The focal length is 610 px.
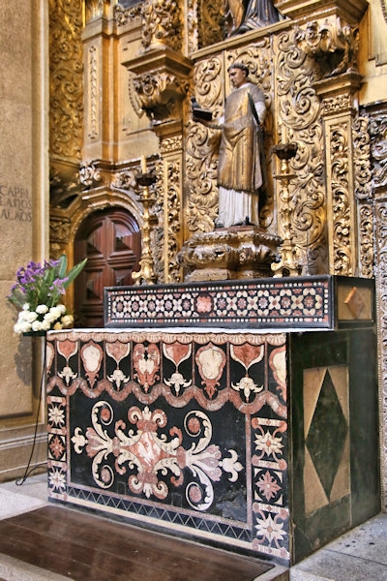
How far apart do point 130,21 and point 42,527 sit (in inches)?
181

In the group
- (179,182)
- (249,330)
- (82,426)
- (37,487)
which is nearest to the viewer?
(249,330)

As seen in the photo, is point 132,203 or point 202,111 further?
point 132,203

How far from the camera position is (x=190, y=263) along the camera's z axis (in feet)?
14.5

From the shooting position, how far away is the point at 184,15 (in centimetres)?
520

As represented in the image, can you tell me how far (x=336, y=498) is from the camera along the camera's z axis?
3.05m

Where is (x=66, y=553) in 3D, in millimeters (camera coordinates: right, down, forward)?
(-597, 1234, 2881)

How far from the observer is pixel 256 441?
2.82 metres

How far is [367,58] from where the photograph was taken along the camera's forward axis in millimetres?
4113

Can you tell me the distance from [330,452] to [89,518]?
4.57 ft

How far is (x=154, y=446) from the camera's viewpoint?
322 centimetres

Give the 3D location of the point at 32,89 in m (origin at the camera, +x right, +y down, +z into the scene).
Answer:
(-1.36, -1.70, 5.18)

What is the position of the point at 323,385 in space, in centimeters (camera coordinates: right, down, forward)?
(64, 47, 300)

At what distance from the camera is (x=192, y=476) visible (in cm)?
306

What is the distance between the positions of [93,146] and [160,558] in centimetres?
413

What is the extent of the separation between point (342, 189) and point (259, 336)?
168 cm

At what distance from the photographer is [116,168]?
584 cm

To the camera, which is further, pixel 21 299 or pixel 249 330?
pixel 21 299

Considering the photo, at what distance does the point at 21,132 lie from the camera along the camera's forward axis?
5.02 m

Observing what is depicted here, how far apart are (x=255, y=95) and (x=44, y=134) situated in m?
1.86

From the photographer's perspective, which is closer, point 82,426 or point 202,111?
point 82,426

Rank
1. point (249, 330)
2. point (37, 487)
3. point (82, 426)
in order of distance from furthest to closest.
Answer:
point (37, 487) > point (82, 426) > point (249, 330)

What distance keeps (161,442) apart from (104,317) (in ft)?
3.76
